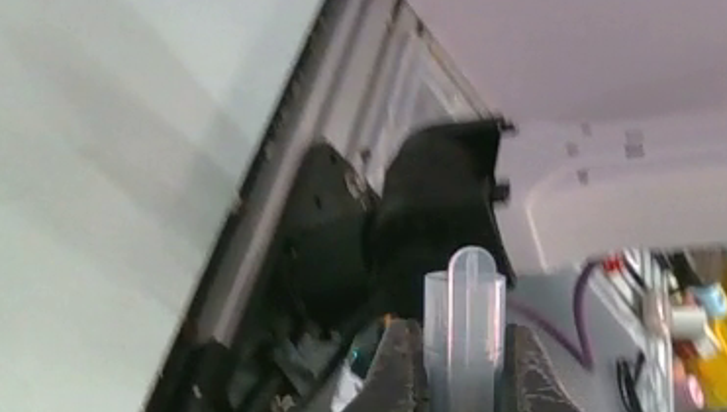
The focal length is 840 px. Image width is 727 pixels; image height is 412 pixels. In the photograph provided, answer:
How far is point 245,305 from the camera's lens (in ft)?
1.498

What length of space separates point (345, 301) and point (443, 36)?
1.146 feet

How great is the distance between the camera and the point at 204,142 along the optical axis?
48.9 centimetres

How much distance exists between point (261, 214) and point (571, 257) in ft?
0.617

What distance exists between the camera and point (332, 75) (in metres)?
0.601

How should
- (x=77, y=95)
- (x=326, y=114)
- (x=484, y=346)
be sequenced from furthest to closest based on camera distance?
(x=326, y=114) → (x=77, y=95) → (x=484, y=346)

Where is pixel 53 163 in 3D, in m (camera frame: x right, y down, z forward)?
(-0.139, -0.019, 0.407)

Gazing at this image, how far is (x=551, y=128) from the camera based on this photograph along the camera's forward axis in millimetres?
409

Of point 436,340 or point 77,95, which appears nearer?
point 436,340

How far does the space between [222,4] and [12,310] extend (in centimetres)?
24.5

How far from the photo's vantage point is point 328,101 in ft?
1.929

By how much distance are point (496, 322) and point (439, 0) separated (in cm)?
63.3

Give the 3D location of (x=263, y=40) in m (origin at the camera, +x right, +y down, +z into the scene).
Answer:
(-0.062, -0.106, 0.559)

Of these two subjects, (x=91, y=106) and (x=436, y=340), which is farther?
(x=91, y=106)

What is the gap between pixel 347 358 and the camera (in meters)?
0.488

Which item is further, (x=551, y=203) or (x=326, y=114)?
(x=326, y=114)

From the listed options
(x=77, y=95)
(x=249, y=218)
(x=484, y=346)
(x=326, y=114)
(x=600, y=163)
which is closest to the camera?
(x=484, y=346)

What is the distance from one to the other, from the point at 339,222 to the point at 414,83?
0.777 feet

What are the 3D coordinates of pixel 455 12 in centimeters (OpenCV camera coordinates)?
(8.0, -16.4, 71.9)

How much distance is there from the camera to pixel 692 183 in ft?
1.164

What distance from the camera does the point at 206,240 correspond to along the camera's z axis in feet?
1.519

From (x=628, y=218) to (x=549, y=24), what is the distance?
1.212 ft

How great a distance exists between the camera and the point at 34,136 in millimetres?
404
